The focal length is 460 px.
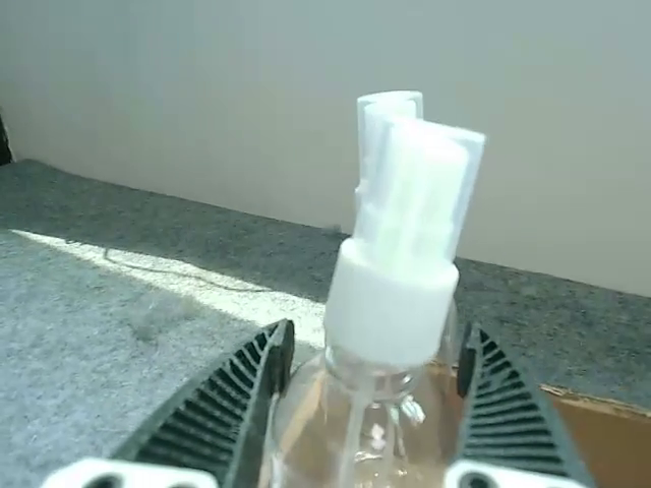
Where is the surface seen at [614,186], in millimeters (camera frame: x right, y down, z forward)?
(173, -36, 286)

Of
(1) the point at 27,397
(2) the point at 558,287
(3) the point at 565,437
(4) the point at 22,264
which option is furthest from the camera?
(4) the point at 22,264

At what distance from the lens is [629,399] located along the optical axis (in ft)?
0.725

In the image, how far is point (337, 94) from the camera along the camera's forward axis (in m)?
0.347

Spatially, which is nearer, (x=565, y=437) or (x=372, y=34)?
(x=565, y=437)

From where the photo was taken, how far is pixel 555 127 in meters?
0.288

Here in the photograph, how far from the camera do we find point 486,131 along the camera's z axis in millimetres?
308

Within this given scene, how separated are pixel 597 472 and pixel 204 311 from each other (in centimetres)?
21.8

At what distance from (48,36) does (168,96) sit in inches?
6.43

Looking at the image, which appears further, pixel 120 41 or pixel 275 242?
pixel 120 41

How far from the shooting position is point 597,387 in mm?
228

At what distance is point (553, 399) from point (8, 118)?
650 mm

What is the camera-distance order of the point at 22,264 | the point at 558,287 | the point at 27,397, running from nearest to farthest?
1. the point at 27,397
2. the point at 558,287
3. the point at 22,264

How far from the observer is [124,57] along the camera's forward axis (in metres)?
0.431

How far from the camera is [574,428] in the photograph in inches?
6.63

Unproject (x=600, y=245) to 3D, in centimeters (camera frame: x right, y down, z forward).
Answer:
(17.4, 0.1, 30.3)

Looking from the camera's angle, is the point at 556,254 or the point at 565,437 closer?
the point at 565,437

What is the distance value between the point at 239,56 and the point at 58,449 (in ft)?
0.990

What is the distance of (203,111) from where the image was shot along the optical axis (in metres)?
0.413

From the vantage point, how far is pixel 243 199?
43.3 centimetres

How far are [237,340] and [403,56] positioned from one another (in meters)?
0.216

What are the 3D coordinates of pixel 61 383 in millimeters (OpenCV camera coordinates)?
(-138, 70, 231)

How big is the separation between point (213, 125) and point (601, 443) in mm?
371
